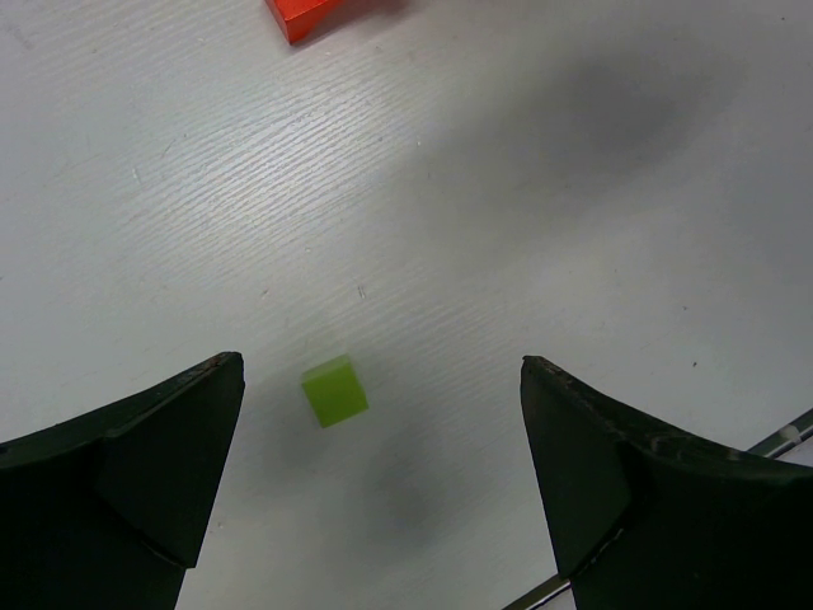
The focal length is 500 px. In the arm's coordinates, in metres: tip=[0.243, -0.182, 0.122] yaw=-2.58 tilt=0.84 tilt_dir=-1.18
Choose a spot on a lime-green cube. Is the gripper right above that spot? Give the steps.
Lime-green cube: pixel (332, 386)
Going straight down, the gripper lands at: (350, 329)
Gap right in the image ≈ -0.011 m
Gap up in the image ≈ -0.026 m
Image right, in the arm's axes = (cos(yaw), sin(yaw)) = (cos(-2.58), sin(-2.58)) = (-0.846, -0.533)
Image up, in the arm's axes = (-sin(yaw), cos(yaw)) = (0.533, -0.846)
Move = gap right × image right + gap up × image up = -0.011 × (-0.846, -0.533) + (-0.026) × (0.533, -0.846) = (-0.005, 0.028) m
Target = tip + move = (0.243, -0.182) + (-0.005, 0.028) = (0.238, -0.154) m
Distance to move = √((-0.005)² + 0.028²) = 0.028 m
Lined up (within 0.02 m)? 0.028 ≥ 0.02, so no
